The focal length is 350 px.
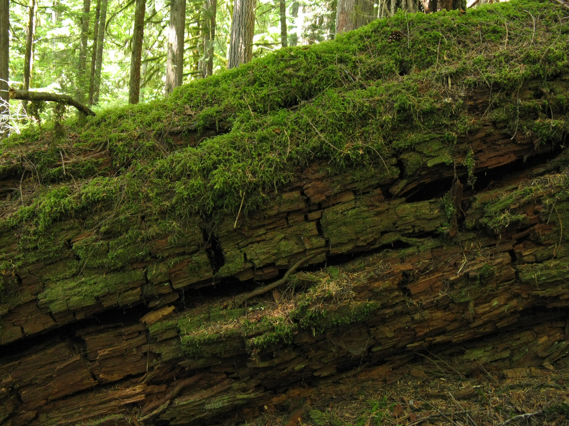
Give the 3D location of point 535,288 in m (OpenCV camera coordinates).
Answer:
(2.61, 0.79, 3.67)

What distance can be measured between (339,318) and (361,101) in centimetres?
244

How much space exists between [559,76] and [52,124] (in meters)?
6.42

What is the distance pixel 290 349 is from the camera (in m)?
3.57

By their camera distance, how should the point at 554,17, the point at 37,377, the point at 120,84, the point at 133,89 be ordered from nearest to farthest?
the point at 37,377
the point at 554,17
the point at 133,89
the point at 120,84

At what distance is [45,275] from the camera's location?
3.60 metres

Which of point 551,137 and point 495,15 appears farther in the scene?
point 495,15

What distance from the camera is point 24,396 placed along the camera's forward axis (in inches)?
135

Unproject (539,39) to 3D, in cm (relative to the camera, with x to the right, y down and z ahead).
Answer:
(312, -212, 430)

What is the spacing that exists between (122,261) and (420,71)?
4.14 metres

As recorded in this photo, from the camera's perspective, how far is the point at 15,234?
3.70 meters

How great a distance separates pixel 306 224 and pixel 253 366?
1551 mm

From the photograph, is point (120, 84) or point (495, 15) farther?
point (120, 84)

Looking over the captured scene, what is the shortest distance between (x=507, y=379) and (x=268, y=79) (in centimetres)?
436

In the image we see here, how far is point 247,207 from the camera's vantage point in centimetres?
372

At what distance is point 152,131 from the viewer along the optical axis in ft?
14.2

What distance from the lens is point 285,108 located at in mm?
4332

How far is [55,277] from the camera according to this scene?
3.60 m

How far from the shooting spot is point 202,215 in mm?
3754

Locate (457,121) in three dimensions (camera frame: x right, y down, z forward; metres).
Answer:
(1.95, -1.03, 3.96)

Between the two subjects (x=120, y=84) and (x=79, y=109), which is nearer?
(x=79, y=109)

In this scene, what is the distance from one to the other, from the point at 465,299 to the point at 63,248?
4231 mm

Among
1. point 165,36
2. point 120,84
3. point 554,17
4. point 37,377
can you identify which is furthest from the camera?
point 120,84
